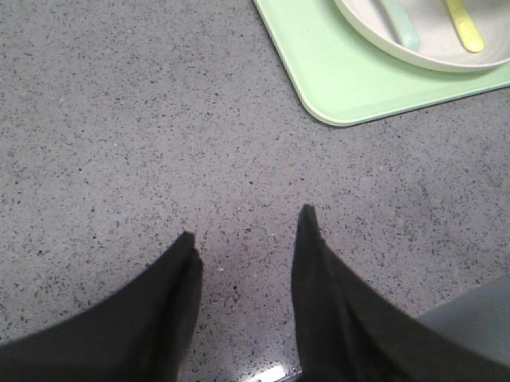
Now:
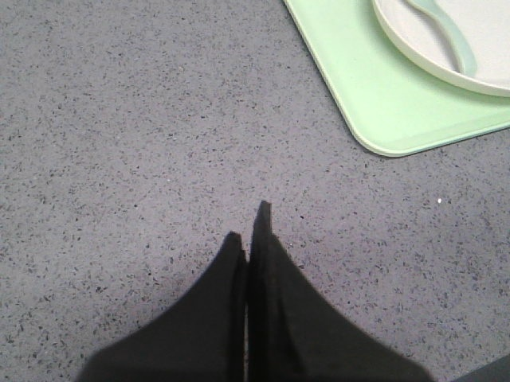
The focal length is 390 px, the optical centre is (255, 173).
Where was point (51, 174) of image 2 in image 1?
out of view
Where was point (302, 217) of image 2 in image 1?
[251, 183]
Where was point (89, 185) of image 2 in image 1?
[30, 147]
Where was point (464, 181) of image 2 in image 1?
[405, 151]
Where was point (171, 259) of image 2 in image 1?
[117, 222]
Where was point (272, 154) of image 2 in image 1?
[222, 121]
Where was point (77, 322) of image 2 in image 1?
[17, 285]
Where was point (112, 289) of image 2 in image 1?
[55, 252]
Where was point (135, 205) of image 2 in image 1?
[80, 169]
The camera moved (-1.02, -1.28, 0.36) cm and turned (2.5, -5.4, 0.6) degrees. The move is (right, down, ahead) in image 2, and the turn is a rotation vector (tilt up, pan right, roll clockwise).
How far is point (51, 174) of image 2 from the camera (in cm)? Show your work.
Match in image 1: out of view, so can't triangulate
Depth ≈ 29.9 cm
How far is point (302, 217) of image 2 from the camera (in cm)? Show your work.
Match in image 1: (251, 183)
Lens distortion: small
Corrected for the turn = (251, 183) rotated by (-2.5, 5.4, -0.6) degrees = (288, 200)
Shift in y = 200 - 217 = -17 px
Pixels from centre = 200 - 173 = 27 px
Depth = (focal length · move down - pixels from centre · move ahead) / shift = (390 · (-1.28) - 27 · 0.36) / (-17) = (-499.2 - 9.72) / (-17) = -508.92 / (-17) = 29.9 cm
